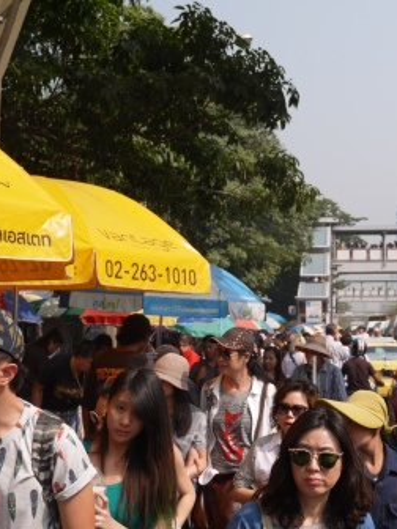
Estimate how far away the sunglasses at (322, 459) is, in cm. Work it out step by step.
Endpoints: (288, 451), (342, 456)
Physical size ≈ 14.3 cm
Size in pixels = √((342 - 288)² + (456 - 451)²) = 54 px
Focal length ≈ 1020 px
Depth = focal length × physical size / size in pixels = 1020 × 14.3 / 54 = 270.1 cm
